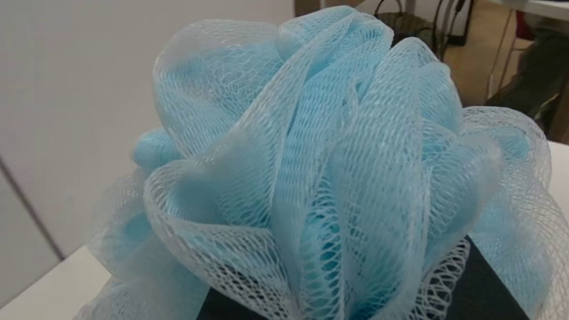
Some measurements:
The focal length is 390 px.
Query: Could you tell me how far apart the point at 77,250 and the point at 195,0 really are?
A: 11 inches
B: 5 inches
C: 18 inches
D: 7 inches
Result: A
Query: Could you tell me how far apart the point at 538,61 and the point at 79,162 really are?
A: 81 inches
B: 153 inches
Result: A
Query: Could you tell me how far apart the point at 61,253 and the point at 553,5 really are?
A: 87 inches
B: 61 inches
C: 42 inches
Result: C
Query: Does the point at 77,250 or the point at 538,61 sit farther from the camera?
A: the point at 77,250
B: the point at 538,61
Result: B
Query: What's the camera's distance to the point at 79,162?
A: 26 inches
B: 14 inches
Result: B
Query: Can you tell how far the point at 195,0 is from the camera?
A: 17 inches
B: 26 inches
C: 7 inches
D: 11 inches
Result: A
